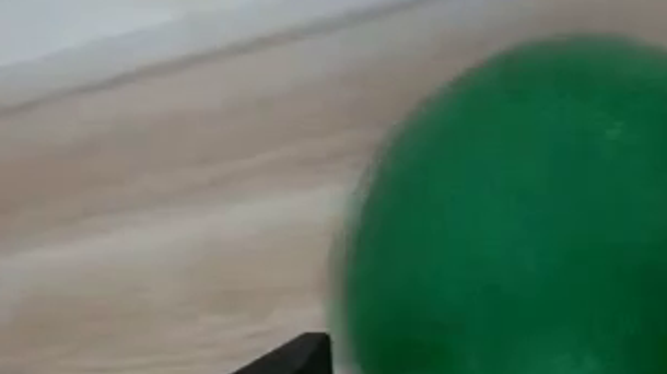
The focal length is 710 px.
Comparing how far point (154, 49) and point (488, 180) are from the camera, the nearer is point (488, 180).
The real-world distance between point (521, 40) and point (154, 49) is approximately 8.5 centimetres.
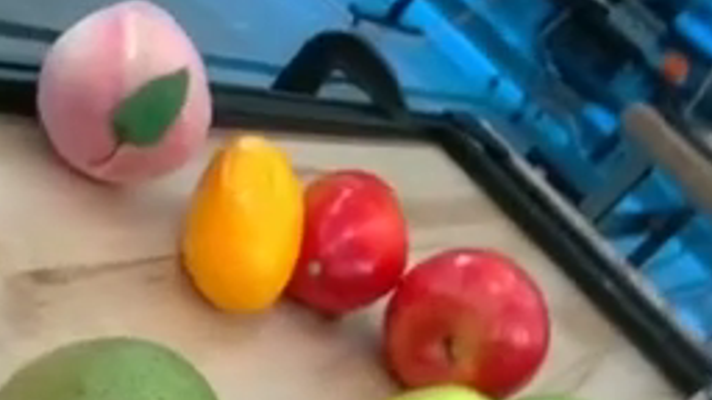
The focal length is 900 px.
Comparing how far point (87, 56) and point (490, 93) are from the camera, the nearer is point (87, 56).
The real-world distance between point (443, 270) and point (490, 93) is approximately 456.2 centimetres.
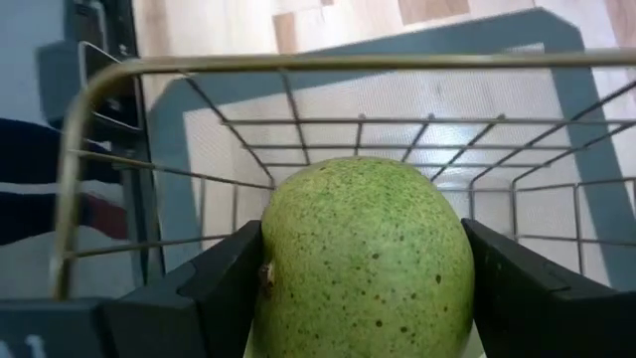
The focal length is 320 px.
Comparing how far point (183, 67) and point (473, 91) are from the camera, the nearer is point (183, 67).
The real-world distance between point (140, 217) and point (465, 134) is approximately 22.4 centimetres.
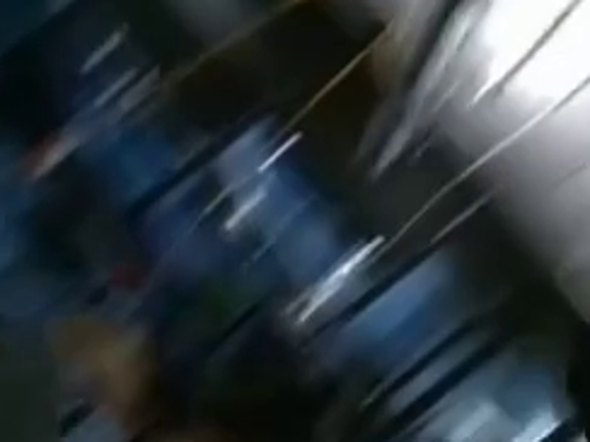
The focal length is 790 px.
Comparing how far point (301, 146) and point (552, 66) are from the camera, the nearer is point (552, 66).
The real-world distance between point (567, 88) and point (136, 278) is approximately 204.2 centimetres.
